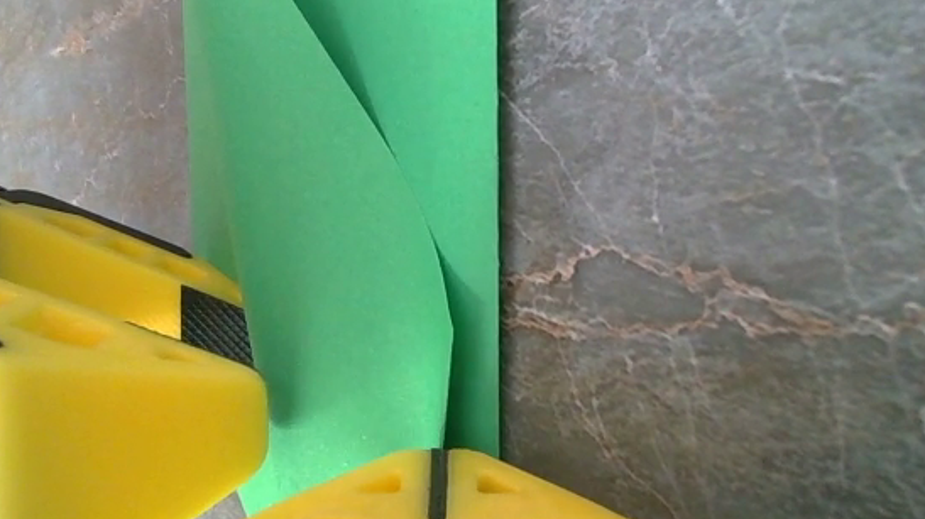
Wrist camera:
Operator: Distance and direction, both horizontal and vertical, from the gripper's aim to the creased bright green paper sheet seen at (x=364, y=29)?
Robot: 0.5 inches to the left; 2.2 inches up
